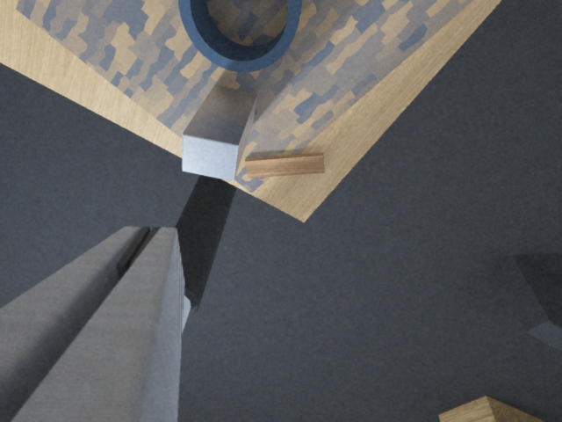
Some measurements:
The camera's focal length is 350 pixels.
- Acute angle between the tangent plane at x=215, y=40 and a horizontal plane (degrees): 90
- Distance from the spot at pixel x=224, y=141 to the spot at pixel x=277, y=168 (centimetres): 13.8
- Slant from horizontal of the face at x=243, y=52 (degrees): 90
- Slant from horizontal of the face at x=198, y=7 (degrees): 90
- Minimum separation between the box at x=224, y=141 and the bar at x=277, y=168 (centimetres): 4.1
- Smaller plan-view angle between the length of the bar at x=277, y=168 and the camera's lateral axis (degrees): 8
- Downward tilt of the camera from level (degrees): 51
